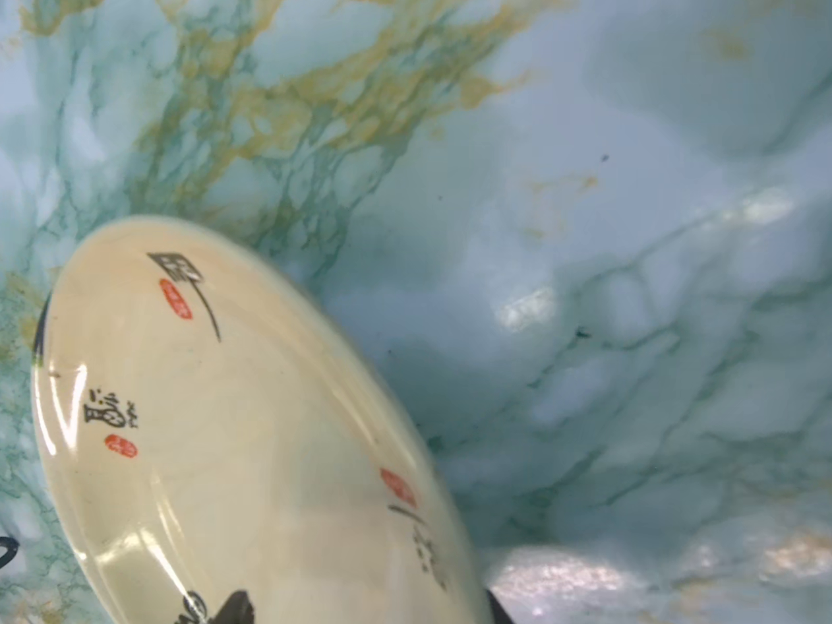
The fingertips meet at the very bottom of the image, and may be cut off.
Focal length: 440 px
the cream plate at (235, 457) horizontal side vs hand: Left.
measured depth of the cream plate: 124 mm.
